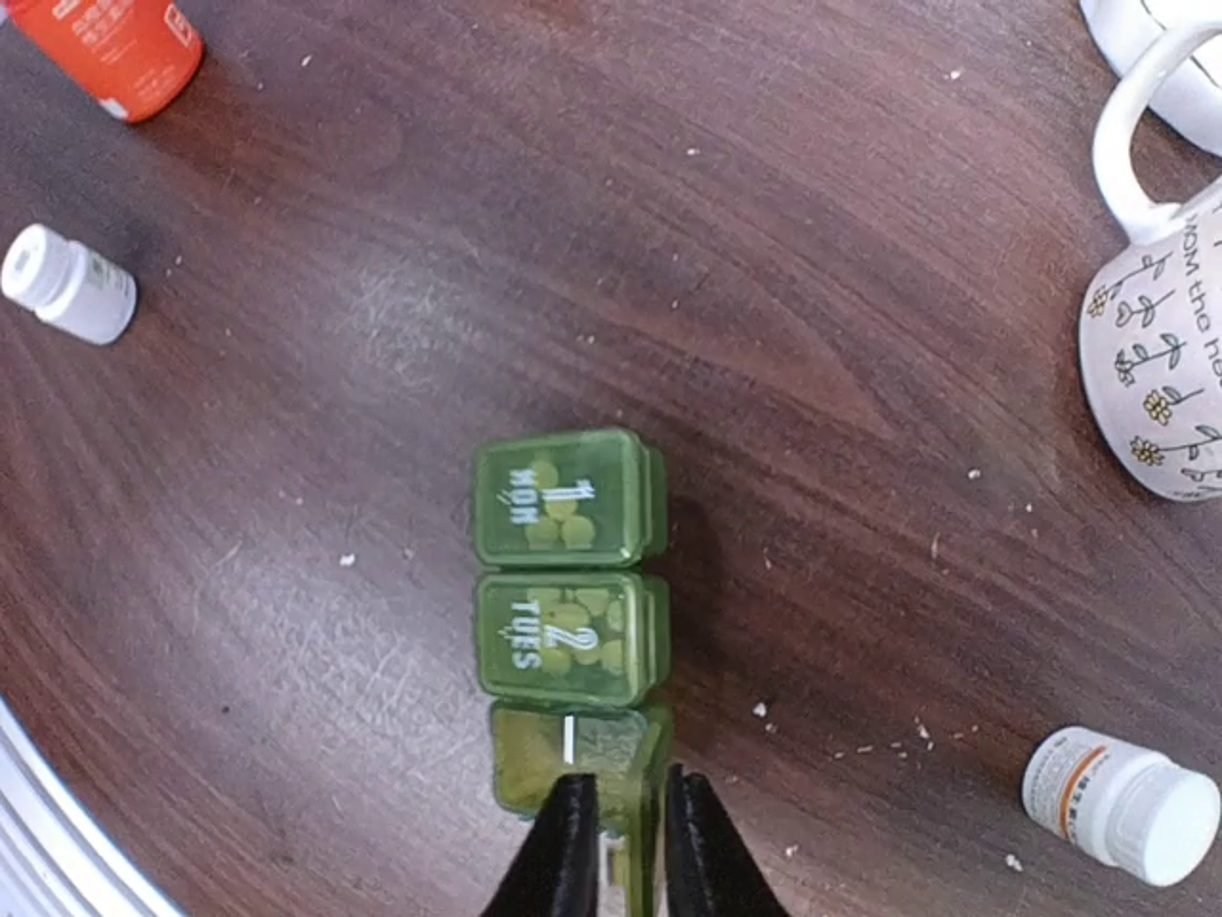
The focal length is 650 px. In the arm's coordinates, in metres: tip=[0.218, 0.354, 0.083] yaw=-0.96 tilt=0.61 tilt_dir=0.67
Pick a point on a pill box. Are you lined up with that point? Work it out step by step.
Pill box: pixel (562, 639)
Where the gripper would land if lowered straight down: (631, 798)
Error right in the image ~ -0.013 m
Error up in the image ~ 0.025 m
Image right, in the arm's axes = (cos(yaw), sin(yaw)) = (cos(-0.96), sin(-0.96)) = (0.574, -0.819)
Image up, in the arm's axes = (-sin(yaw), cos(yaw)) = (0.819, 0.574)
Move = error right * image right + error up * image up = -0.013 * (0.574, -0.819) + 0.025 * (0.819, 0.574) = (0.013, 0.025) m
Target = tip + move = (0.218, 0.354) + (0.013, 0.025) = (0.231, 0.379) m
Length of the move = sqrt(0.013**2 + 0.025**2) = 0.028 m
Lined up (within 0.02 m)? 0.028 >= 0.02, so no
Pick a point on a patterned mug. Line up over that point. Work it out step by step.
Patterned mug: pixel (1152, 310)
Where the gripper would land if lowered straight down: (631, 798)
Error right in the image ~ 0.141 m
Error up in the image ~ 0.095 m
Image right, in the arm's axes = (cos(yaw), sin(yaw)) = (cos(-0.96), sin(-0.96)) = (0.574, -0.819)
Image up, in the arm's axes = (-sin(yaw), cos(yaw)) = (0.819, 0.574)
Move = error right * image right + error up * image up = 0.141 * (0.574, -0.819) + 0.095 * (0.819, 0.574) = (0.159, -0.061) m
Target = tip + move = (0.218, 0.354) + (0.159, -0.061) = (0.377, 0.293) m
Length of the move = sqrt(0.159**2 + (-0.061)**2) = 0.170 m
Lined up before moving (within 0.02 m)? 0.170 >= 0.02, so no
